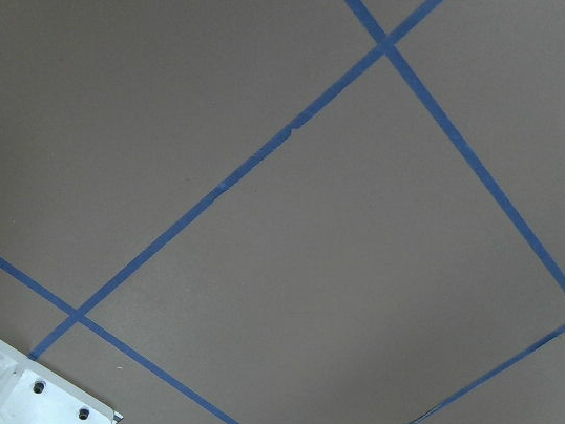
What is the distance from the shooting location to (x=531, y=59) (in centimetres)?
42.2

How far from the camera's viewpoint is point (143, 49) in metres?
0.39

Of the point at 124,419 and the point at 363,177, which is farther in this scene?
the point at 124,419

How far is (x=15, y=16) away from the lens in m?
0.37

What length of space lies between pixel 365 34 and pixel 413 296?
0.27 m

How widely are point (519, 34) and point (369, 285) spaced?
26.6cm

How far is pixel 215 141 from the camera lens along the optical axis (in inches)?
16.74

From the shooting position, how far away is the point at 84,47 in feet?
1.25

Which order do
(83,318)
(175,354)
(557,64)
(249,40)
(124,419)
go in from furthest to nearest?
(124,419), (175,354), (83,318), (557,64), (249,40)

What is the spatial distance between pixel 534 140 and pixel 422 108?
11.3 centimetres

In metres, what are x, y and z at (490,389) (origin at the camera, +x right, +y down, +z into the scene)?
(0.251, 0.215, 0.592)

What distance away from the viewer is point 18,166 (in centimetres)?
41.7

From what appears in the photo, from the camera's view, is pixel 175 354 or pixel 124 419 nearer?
pixel 175 354

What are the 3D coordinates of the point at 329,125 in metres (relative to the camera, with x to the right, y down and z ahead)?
(0.041, -0.076, 0.429)

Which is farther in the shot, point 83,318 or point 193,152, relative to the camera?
point 83,318

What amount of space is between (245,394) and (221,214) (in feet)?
0.76

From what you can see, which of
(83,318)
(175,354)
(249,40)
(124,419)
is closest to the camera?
(249,40)

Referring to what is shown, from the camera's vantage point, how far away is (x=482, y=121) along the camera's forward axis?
0.44 metres

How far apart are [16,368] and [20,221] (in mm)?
169

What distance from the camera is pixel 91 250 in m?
0.46

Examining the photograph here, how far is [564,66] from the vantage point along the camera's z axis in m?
0.43

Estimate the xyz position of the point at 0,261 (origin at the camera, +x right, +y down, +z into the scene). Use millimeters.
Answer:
(-268, 47, 455)

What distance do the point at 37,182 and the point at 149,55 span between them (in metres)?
0.15
